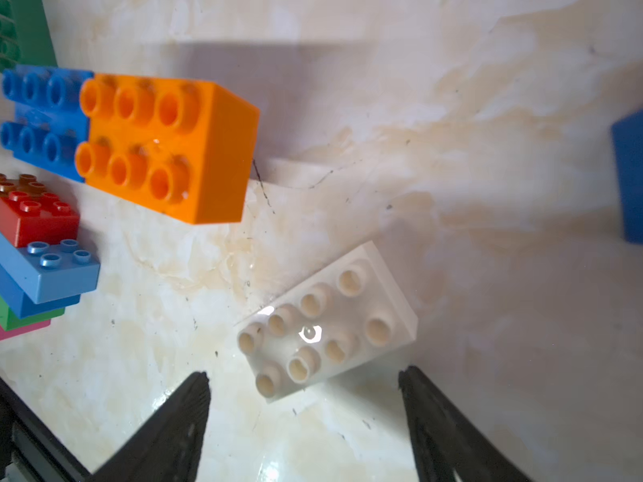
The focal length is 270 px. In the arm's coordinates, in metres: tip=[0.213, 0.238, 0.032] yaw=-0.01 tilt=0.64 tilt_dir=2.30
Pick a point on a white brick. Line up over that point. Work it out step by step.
White brick: pixel (328, 321)
Where the gripper would land: (309, 385)
Error right in the image ≈ 0.007 m
Error up in the image ≈ 0.022 m
Image right, in the arm's axes = (cos(yaw), sin(yaw)) = (cos(-0.01), sin(-0.01)) = (1.000, -0.010)
Image up, in the arm's axes = (-sin(yaw), cos(yaw)) = (0.010, 1.000)
Move = error right × image right + error up × image up = 0.007 × (1.000, -0.010) + 0.022 × (0.010, 1.000) = (0.007, 0.022) m
New position = tip + move = (0.213, 0.238) + (0.007, 0.022) = (0.220, 0.260) m
Distance to move = √(0.007² + 0.022²) = 0.023 m
Lined up before the move (within 0.02 m)? 0.023 ≥ 0.02, so no
